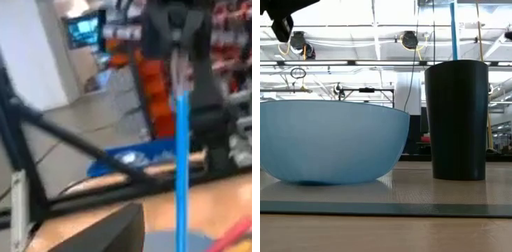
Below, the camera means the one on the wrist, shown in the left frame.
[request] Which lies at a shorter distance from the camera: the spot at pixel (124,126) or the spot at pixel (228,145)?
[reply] Pretty sure it's the spot at pixel (228,145).
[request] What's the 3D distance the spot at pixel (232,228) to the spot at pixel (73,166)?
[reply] 3433 mm or so.
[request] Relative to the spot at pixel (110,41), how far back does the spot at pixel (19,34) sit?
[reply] 4905 mm, approximately.
